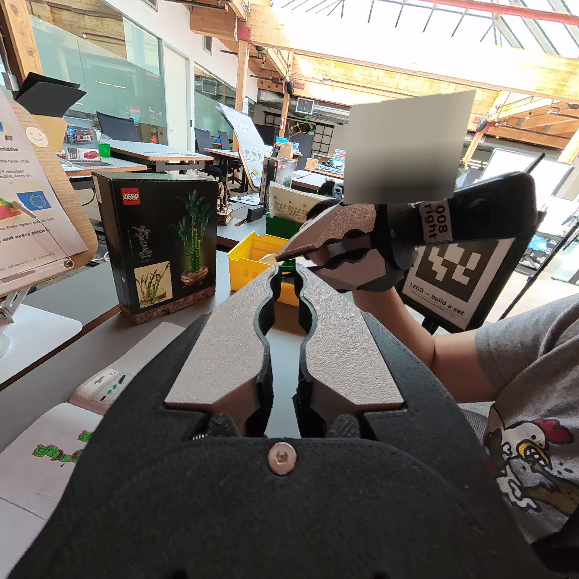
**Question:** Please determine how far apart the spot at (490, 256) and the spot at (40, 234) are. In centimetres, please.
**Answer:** 80.2 cm

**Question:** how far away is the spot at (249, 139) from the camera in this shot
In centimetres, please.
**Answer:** 135.9 cm

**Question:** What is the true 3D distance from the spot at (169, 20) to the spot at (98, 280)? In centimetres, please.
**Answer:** 701.9 cm

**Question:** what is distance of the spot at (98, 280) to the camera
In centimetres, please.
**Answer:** 56.6 cm

